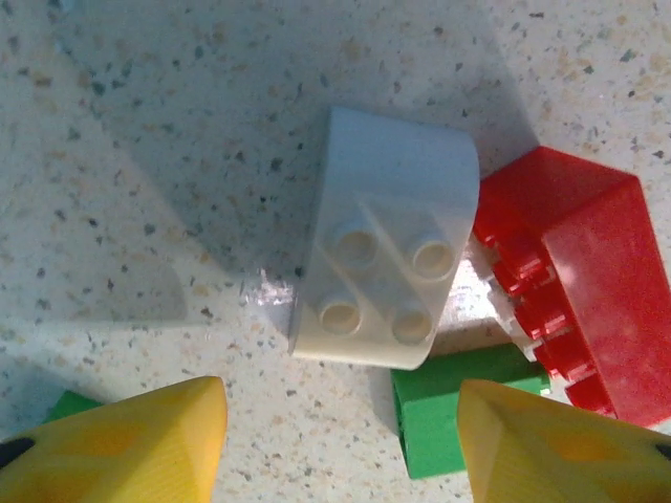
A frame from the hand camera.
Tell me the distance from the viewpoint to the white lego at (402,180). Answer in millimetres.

81 mm

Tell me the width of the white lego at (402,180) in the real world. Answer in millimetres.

30 mm

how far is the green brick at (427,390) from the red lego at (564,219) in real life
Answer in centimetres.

5.9 cm

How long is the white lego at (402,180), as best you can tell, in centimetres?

5.6 cm

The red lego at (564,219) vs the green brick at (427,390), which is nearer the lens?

The red lego

